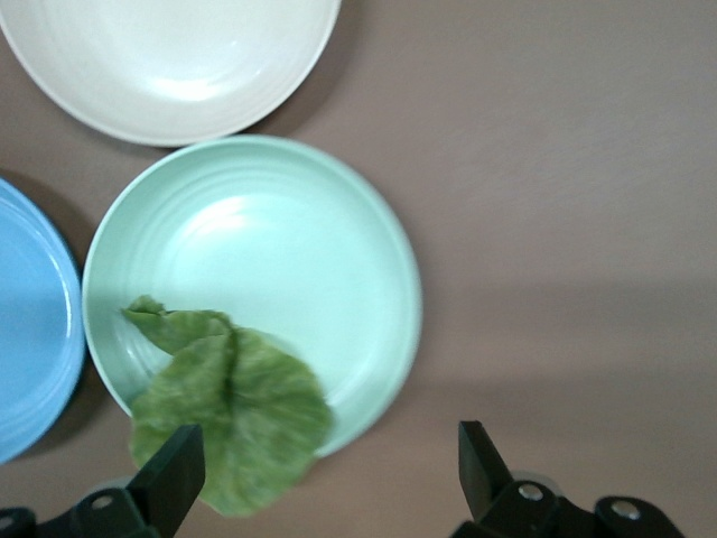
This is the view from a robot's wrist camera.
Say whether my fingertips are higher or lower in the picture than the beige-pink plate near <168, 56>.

lower

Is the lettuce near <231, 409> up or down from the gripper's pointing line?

down

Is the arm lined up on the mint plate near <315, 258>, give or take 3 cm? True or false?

false

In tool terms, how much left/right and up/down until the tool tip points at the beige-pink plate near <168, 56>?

left 10.8 cm and up 18.0 cm

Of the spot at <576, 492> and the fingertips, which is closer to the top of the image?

the fingertips

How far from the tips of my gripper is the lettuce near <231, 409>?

13.4 cm

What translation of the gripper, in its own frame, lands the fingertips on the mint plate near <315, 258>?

left 1.7 cm, up 5.5 cm and forward 11.5 cm

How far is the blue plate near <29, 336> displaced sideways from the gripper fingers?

left 20.4 cm

